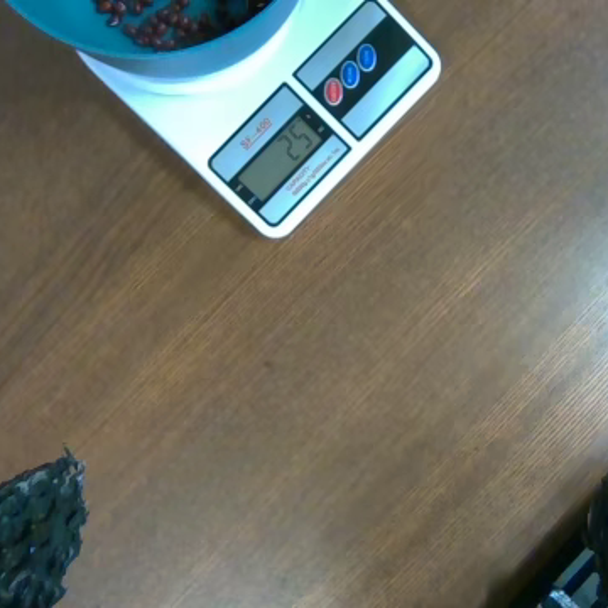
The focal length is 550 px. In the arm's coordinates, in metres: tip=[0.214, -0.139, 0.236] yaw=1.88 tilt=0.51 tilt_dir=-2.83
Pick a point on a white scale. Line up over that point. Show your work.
White scale: pixel (272, 134)
Spot straight below the gripper: (345, 380)
Gap right in the image ≈ -0.045 m
Gap up in the image ≈ 0.147 m
Image right, in the arm's axes = (cos(yaw), sin(yaw)) = (cos(1.88), sin(1.88)) = (-0.304, 0.953)
Image up, in the arm's axes = (-sin(yaw), cos(yaw)) = (-0.953, -0.304)
Move = gap right × image right + gap up × image up = -0.045 × (-0.304, 0.953) + 0.147 × (-0.953, -0.304) = (-0.126, -0.088) m
Goal = tip + move = (0.214, -0.139) + (-0.126, -0.088) = (0.088, -0.227) m
Length of the move = √((-0.126)² + (-0.088)²) = 0.154 m
Lined up before the move (within 0.02 m)? 0.154 ≥ 0.02, so no
